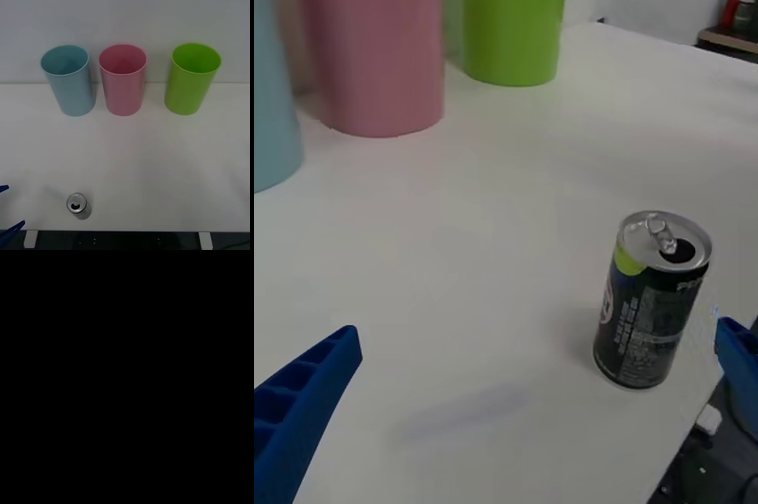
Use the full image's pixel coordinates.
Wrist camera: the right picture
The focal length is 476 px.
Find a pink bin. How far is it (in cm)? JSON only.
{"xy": [367, 17], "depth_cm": 48.0}
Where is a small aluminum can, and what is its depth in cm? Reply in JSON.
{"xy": [652, 301], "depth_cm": 25.5}
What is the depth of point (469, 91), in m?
0.695
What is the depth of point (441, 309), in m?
0.342
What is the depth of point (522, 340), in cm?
32.4
